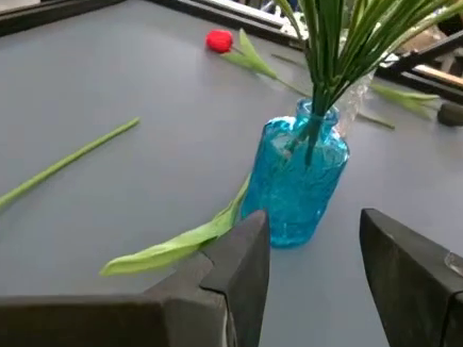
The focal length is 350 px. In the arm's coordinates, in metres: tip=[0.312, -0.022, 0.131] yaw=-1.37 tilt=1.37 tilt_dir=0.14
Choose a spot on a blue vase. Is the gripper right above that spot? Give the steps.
Blue vase: at (299, 184)
Spot straight below the gripper: below the image
Gap right in the image ~ 0.017 m
Gap up in the image ~ 0.105 m
Image right, in the arm's axes = (cos(yaw), sin(yaw)) = (cos(-1.37), sin(-1.37)) = (0.199, -0.980)
Image up, in the arm's axes = (-sin(yaw), cos(yaw)) = (0.980, 0.199)
Move = gap right * image right + gap up * image up = 0.017 * (0.199, -0.980) + 0.105 * (0.980, 0.199) = (0.106, 0.004) m
Goal = tip + move = (0.312, -0.022) + (0.106, 0.004) = (0.418, -0.018) m
Length of the move = sqrt(0.106**2 + 0.004**2) = 0.106 m
Lined up (within 0.02 m)? 0.106 >= 0.02, so no
